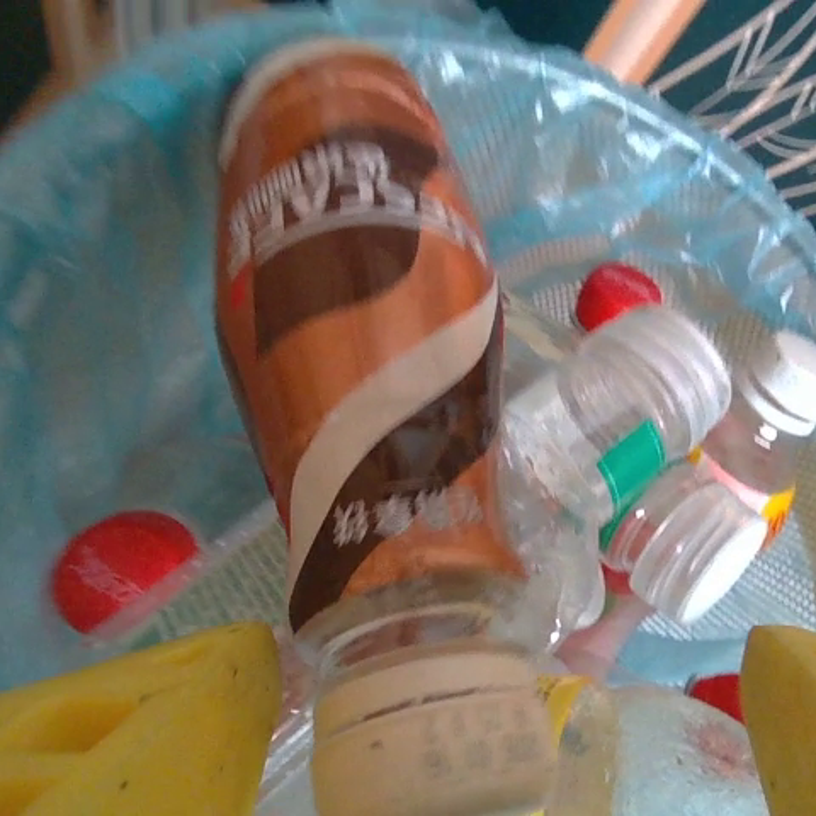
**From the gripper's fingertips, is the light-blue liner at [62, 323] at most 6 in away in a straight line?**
yes

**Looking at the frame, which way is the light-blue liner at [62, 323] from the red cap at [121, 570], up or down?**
up

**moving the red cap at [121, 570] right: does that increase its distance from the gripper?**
no

